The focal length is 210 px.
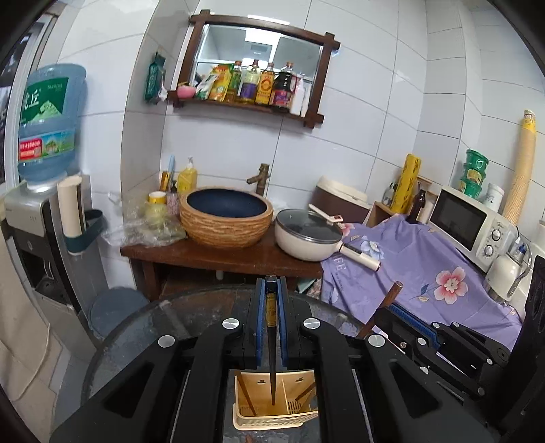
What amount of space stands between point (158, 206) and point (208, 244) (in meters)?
0.273

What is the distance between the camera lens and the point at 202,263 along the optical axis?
2.298 feet

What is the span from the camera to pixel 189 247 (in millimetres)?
743

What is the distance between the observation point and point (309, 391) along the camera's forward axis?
10.89 inches

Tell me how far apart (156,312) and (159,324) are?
41 millimetres

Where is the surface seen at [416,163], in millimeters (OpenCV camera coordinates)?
(810, -376, 932)

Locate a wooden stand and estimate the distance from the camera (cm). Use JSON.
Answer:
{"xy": [221, 258], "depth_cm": 72.6}

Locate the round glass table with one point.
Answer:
(143, 337)

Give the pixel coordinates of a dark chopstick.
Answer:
(271, 358)

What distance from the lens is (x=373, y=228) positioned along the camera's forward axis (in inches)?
41.48

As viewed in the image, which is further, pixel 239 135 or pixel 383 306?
pixel 239 135

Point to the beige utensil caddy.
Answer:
[275, 420]

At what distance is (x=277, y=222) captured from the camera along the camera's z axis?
82.0 centimetres

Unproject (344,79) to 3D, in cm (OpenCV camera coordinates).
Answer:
(39.1, -81.0, 86.3)

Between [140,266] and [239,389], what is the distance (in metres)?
0.801

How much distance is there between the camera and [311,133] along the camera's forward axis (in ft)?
3.260

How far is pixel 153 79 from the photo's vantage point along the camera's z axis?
20.73 inches

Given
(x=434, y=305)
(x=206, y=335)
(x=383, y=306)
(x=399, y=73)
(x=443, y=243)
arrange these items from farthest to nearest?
(x=399, y=73) > (x=443, y=243) > (x=434, y=305) > (x=383, y=306) > (x=206, y=335)

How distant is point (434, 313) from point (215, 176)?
3.924 feet

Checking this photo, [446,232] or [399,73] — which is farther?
[399,73]

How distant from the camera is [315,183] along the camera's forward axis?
1.125m

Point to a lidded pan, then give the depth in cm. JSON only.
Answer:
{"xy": [308, 235], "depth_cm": 75.4}

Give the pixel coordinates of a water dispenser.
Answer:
(44, 211)
